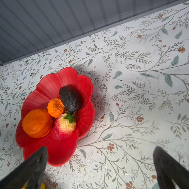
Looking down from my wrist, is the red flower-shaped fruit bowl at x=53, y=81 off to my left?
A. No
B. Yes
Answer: B
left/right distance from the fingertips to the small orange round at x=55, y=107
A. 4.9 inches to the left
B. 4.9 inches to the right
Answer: A
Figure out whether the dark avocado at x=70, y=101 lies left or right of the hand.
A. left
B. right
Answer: A
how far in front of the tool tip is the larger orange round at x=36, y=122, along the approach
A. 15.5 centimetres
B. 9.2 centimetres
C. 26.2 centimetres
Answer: A
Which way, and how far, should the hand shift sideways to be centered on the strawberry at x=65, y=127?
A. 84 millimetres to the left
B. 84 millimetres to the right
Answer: A
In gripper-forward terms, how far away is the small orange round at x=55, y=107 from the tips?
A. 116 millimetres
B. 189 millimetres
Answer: B
